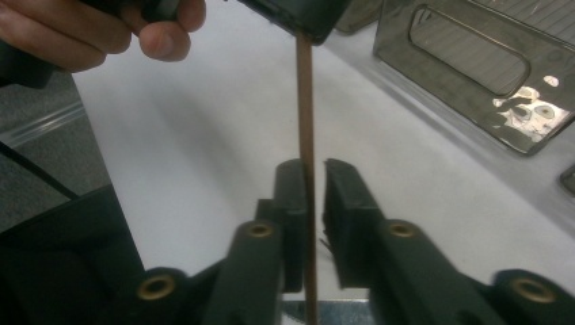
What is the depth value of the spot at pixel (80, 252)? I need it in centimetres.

31.4cm

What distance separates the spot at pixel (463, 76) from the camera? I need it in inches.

8.0in

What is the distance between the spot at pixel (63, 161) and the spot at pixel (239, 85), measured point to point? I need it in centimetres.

111.4cm

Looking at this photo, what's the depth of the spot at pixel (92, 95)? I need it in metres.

0.256m

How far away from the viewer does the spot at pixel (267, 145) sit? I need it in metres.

0.218m

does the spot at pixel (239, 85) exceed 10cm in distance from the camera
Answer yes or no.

Yes

